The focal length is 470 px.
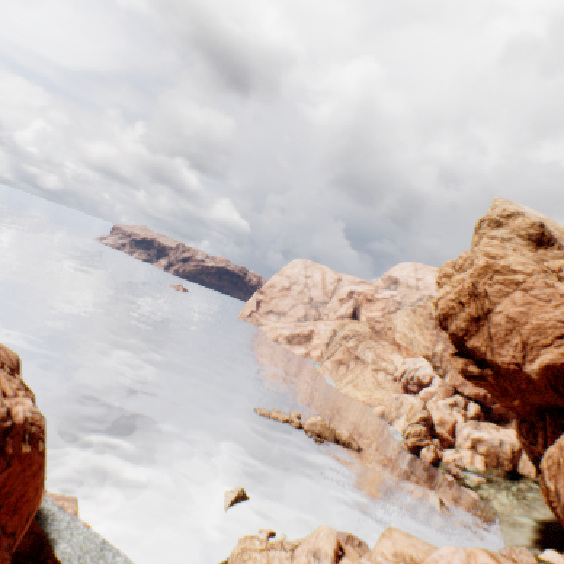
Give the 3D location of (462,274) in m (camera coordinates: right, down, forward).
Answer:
(23.31, -1.62, 63.76)

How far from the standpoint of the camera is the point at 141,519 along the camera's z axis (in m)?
39.1

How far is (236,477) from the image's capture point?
52.5 m

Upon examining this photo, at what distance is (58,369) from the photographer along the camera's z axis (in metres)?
60.0

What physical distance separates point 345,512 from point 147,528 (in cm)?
2469

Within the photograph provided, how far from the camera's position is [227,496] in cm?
4780

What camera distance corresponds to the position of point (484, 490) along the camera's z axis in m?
80.6

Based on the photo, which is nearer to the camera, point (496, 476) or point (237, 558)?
point (237, 558)

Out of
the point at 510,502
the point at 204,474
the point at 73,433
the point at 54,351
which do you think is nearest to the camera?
the point at 73,433

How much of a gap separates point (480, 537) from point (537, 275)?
32.9 metres

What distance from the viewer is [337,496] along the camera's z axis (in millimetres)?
58531

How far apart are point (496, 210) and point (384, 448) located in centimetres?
4281

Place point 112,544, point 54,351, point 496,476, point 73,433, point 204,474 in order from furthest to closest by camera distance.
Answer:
point 496,476, point 54,351, point 204,474, point 73,433, point 112,544

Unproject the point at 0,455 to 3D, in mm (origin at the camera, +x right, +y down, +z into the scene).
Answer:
(-7271, 4372, 12102)

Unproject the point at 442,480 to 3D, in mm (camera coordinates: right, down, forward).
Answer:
(24270, 29784, 80038)

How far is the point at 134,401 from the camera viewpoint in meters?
60.3

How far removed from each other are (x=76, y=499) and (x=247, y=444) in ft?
90.6

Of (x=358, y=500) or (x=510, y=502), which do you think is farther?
(x=510, y=502)

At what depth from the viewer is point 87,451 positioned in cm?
4504

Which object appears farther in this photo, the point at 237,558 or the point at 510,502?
the point at 510,502

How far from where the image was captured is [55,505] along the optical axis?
3595 cm

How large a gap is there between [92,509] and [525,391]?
45733 mm

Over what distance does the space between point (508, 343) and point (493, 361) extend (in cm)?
301
